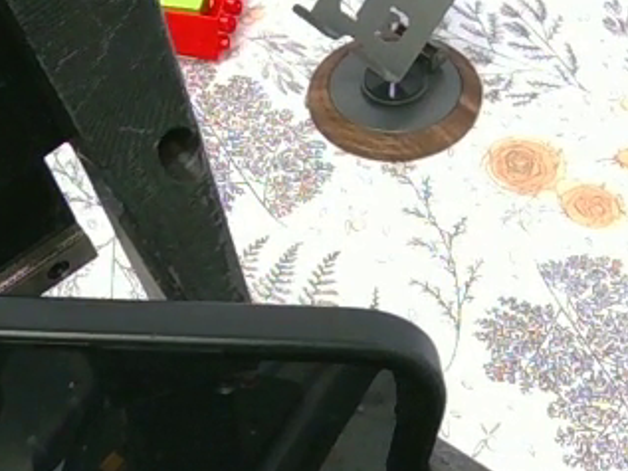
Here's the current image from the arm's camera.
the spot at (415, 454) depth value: 4.5 inches
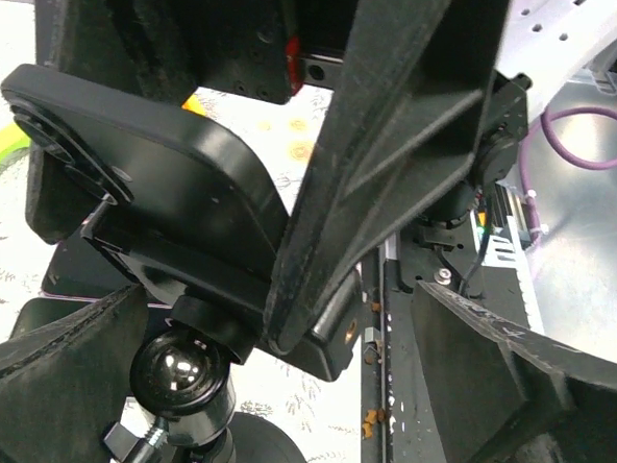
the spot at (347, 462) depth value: 11.7 inches
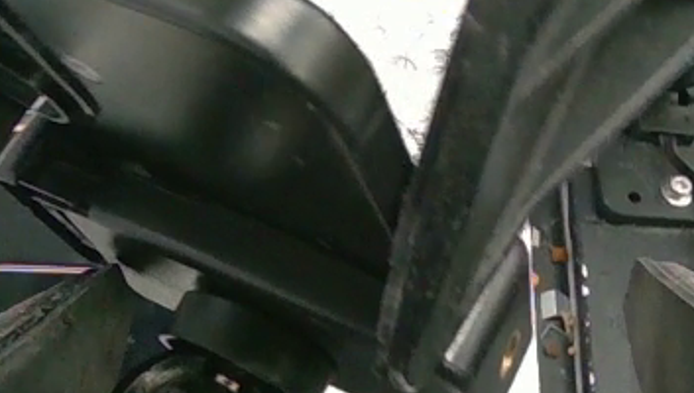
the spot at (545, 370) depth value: 13.8 inches
